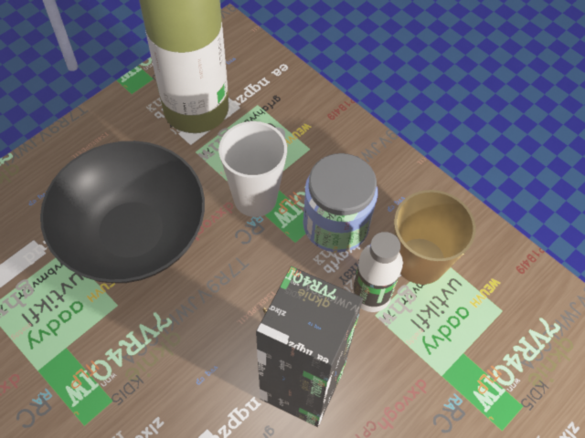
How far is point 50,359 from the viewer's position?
0.812m

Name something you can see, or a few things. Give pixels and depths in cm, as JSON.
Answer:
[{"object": "jar", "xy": [339, 203], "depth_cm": 79.9}, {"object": "bottle", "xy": [378, 272], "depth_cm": 76.5}]

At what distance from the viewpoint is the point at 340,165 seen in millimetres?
822

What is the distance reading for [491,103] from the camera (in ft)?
6.620

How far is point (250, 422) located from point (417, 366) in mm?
193

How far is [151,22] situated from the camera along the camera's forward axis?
0.802 meters

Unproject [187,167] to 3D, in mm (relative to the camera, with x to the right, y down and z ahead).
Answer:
(-124, -61, 873)

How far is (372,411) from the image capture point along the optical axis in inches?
31.20

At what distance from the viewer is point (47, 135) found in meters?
0.958

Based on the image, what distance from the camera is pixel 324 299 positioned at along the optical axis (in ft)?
2.052

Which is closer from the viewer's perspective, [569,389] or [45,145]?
[569,389]

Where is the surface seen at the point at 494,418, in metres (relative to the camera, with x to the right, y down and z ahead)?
(0.218, 0.215, 0.791)

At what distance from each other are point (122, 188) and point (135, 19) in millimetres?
1366

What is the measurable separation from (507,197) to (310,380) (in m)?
1.343

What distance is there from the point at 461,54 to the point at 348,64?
32.6 cm

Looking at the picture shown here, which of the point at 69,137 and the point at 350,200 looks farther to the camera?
the point at 69,137

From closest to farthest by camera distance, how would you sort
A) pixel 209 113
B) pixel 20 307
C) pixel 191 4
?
pixel 191 4 < pixel 20 307 < pixel 209 113

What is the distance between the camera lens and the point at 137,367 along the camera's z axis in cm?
81.0
